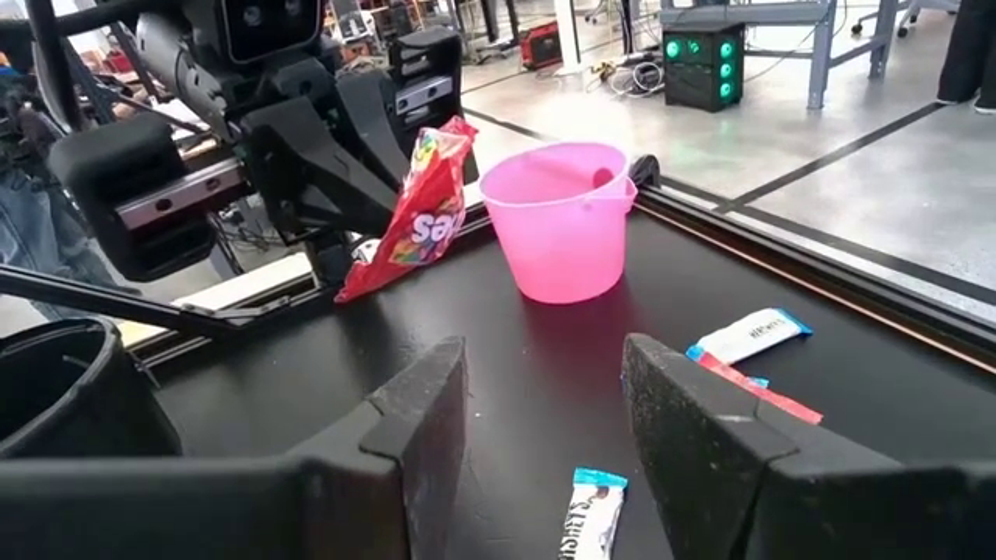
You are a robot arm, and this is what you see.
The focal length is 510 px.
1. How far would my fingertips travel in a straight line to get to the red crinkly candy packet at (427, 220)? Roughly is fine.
About 7 centimeters
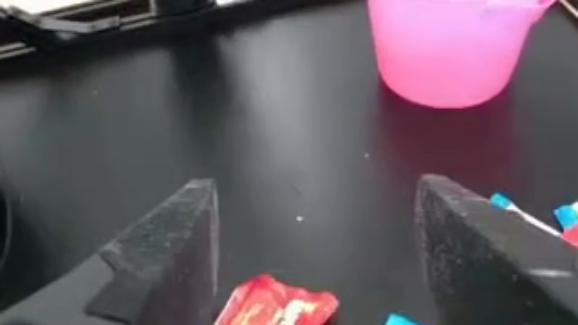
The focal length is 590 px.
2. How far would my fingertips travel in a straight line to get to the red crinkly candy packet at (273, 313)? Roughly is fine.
About 27 centimeters
